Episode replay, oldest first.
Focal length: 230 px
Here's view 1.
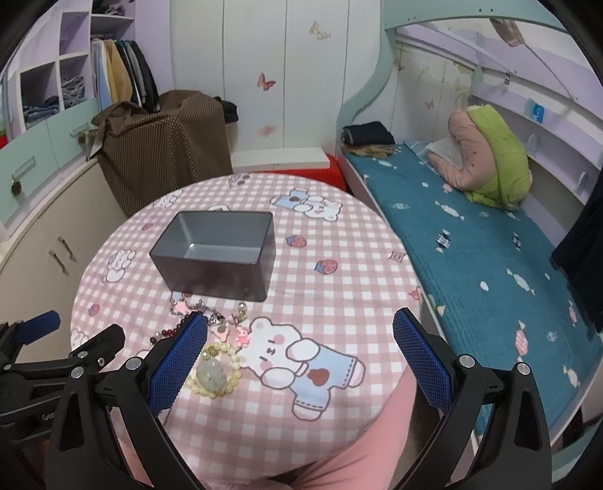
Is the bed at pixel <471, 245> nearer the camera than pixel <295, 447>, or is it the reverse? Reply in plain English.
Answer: Between the bed at pixel <471, 245> and pixel <295, 447>, the one more in the foreground is pixel <295, 447>.
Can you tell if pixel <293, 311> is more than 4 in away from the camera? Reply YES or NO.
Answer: YES
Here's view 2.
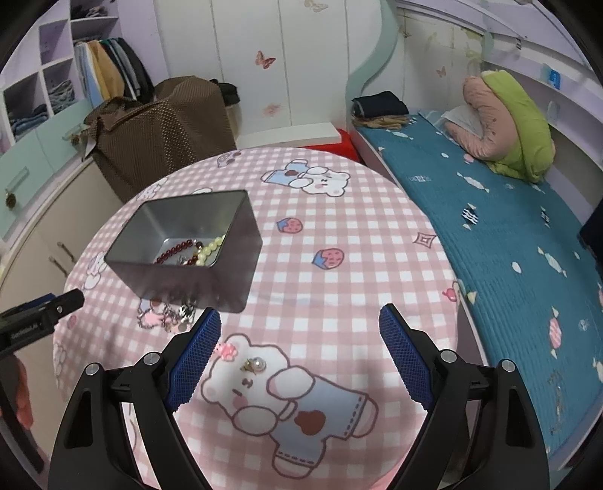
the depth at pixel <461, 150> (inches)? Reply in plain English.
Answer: The picture puts pixel <461, 150> at a depth of 39 in.
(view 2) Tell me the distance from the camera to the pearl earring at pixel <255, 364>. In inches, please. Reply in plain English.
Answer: The z-distance from the camera to the pearl earring at pixel <255, 364> is 7 in.
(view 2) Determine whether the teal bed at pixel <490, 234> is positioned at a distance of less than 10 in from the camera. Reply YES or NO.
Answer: NO
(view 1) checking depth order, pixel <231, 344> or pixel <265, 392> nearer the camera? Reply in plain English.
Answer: Between pixel <231, 344> and pixel <265, 392>, the one that comes first in depth is pixel <265, 392>.
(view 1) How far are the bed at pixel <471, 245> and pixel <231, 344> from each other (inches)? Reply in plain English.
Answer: The direct distance between the bed at pixel <471, 245> and pixel <231, 344> works out to 38 in.
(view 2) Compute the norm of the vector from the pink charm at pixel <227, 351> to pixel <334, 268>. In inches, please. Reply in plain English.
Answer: The real-world distance between the pink charm at pixel <227, 351> and pixel <334, 268> is approximately 5 in.
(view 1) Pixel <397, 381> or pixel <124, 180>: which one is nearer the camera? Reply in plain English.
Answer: In the depth comparison of pixel <397, 381> and pixel <124, 180>, the closer one is pixel <397, 381>.
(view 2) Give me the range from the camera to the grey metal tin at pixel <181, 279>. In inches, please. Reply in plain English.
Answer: Measured from the camera, the grey metal tin at pixel <181, 279> is 7 in away.
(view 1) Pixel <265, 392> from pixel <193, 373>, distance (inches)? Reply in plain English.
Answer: The Euclidean distance from pixel <265, 392> to pixel <193, 373> measures 3 in.
